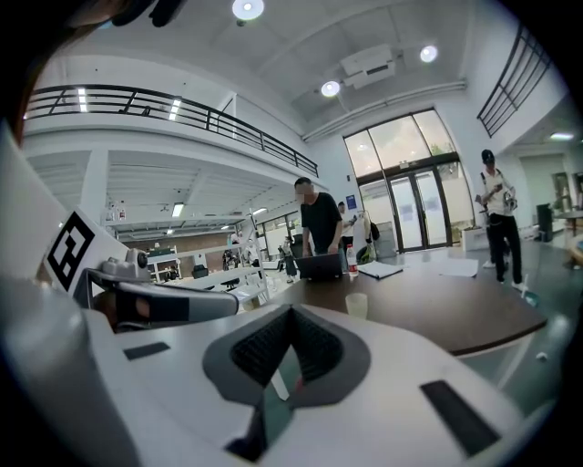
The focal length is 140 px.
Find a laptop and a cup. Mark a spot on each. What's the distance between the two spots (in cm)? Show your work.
Laptop: at (324, 266), depth ~ 88.0 cm
Cup: at (357, 302), depth ~ 40.6 cm
Difference across the image ~ 1.5 cm
Depth difference = 88.0 - 40.6 = 47.4 cm
Straight-line distance = sqrt(difference across the image**2 + depth difference**2) = sqrt(1.5**2 + 47.4**2) = 47.4 cm
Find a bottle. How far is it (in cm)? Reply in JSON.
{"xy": [351, 256], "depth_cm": 87.6}
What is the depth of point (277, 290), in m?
3.568
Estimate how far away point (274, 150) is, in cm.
288.9
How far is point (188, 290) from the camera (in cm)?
9.5
